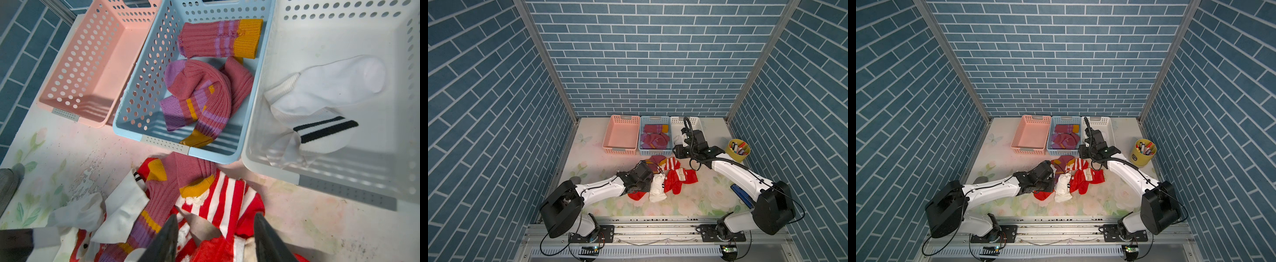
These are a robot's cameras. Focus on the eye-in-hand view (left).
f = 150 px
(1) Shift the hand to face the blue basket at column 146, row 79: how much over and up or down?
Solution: 12.6 centimeters to the left and 5.3 centimeters up
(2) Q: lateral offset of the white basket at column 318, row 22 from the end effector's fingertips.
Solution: 19.7 centimeters to the right
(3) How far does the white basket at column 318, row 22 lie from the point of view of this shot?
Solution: 27.7 centimeters
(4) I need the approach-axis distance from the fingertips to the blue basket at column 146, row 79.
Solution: 23.1 centimeters
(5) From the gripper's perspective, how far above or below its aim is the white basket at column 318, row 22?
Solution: 14.2 centimeters up
